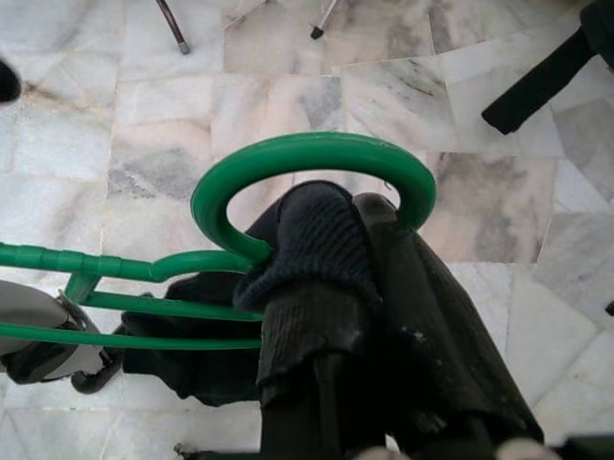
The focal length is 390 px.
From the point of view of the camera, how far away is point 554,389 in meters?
0.834

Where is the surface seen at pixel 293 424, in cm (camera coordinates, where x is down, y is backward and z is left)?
(3.8, -7.3, 0.3)

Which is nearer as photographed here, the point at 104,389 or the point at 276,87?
the point at 104,389

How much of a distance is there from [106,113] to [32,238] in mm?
357

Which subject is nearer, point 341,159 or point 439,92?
point 341,159

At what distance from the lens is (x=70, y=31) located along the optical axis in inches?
42.36

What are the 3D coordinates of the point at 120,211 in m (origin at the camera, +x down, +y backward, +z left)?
(-0.031, -0.902, 0.438)

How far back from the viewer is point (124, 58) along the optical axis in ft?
3.449

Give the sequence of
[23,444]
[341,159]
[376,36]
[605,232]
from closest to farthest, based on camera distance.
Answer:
[341,159] → [23,444] → [605,232] → [376,36]

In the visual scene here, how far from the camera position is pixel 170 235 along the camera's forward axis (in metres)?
0.888

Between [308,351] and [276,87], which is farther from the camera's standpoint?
[276,87]

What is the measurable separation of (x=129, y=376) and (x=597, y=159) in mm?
1268

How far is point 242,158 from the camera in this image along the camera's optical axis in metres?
0.068

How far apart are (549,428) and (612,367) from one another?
20.8 centimetres

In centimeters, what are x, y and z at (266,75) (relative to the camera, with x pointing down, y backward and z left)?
(-40.8, -105.3, 11.2)

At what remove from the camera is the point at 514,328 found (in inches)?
34.21

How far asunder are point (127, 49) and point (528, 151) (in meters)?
1.129

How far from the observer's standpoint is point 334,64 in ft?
3.553

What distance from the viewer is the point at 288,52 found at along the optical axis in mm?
1087

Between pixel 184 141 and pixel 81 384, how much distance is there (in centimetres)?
58.1

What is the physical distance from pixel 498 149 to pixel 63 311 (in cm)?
103.0

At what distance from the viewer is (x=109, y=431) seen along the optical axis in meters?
0.732

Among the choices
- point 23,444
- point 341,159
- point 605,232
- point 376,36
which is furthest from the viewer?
point 376,36
